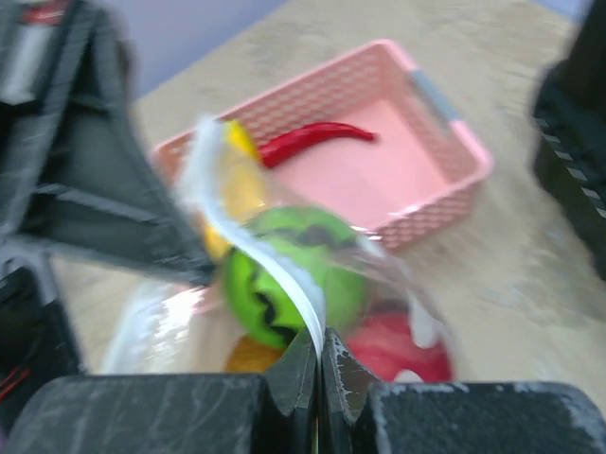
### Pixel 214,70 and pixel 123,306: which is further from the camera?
Pixel 214,70.

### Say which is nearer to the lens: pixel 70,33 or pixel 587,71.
Pixel 70,33.

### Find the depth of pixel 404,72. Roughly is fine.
About 43 cm.

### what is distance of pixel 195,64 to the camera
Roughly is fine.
About 65 cm.

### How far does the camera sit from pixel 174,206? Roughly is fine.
About 19 cm.

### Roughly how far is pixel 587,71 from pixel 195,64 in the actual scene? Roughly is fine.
About 54 cm.

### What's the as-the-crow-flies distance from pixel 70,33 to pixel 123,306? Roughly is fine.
About 38 cm.

